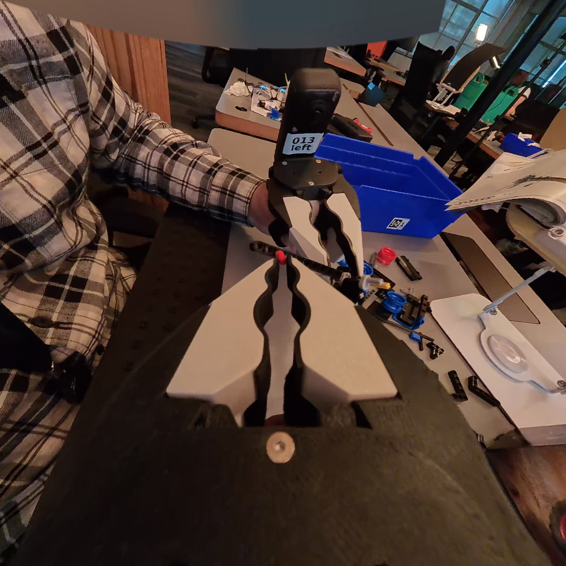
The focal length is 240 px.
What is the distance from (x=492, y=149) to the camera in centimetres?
171.6

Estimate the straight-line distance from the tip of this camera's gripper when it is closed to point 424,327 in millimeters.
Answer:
332

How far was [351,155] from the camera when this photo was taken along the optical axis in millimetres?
565

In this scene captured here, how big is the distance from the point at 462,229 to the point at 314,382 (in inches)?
29.99

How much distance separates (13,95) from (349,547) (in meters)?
0.270

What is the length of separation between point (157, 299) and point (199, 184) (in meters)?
0.176

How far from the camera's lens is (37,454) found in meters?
0.192

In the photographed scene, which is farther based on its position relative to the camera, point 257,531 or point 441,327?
point 441,327

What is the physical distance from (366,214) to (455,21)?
286.09 inches

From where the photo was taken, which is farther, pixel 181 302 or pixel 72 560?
pixel 181 302

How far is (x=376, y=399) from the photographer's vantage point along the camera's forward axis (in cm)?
6.3

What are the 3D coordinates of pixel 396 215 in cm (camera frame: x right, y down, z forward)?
(22.9, -13.6, 47.9)

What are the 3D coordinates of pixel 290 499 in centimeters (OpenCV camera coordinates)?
(0.1, 3.9, 4.3)

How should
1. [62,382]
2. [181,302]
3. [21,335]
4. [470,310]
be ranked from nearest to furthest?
[21,335], [62,382], [181,302], [470,310]

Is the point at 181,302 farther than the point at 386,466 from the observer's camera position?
Yes

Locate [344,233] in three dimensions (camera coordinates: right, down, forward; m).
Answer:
(0.058, -0.046, 0.224)

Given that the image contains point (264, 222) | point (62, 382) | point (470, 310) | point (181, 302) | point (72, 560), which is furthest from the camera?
point (470, 310)

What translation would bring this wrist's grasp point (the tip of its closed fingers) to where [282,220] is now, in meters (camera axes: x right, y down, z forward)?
(-0.001, -0.046, 0.076)

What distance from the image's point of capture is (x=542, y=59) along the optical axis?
3.814 meters

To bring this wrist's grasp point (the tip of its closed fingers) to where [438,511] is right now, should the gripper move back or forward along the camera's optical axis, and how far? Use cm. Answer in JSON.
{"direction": "back", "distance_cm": 11.1}

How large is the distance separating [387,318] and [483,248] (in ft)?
1.476

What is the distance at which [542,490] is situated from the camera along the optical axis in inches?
8.85

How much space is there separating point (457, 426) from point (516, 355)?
46.5 centimetres

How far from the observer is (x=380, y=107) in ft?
4.061

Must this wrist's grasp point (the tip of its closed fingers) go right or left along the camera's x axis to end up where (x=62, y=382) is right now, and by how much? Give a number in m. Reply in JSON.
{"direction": "left", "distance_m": 0.174}

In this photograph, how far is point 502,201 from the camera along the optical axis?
30.7 cm

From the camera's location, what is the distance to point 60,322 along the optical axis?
177mm
